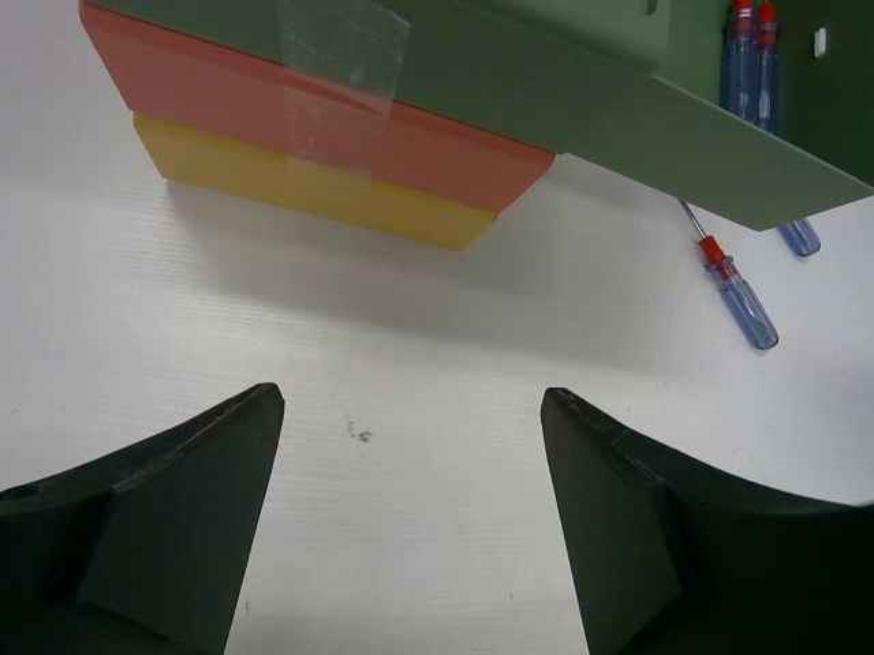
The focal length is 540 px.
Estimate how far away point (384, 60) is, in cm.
19.0
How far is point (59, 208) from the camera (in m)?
0.31
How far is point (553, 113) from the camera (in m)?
0.21
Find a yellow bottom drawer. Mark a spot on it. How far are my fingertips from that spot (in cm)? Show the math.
Where the fingertips would meet: pixel (411, 397), depth: about 14.9 cm
Yellow bottom drawer: pixel (189, 156), depth: about 28.3 cm
Forward = object depth - fingertip depth = 28.3 - 14.9 = 13.4 cm
Right of the fingertips: about -12.4 cm
Down from the fingertips: about -11.3 cm
Straight-line distance = sqrt(forward^2 + right^2 + down^2) = sqrt(13.4^2 + (-12.4)^2 + (-11.3)^2) = 21.5 cm
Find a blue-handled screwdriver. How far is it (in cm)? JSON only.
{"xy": [744, 306], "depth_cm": 42.1}
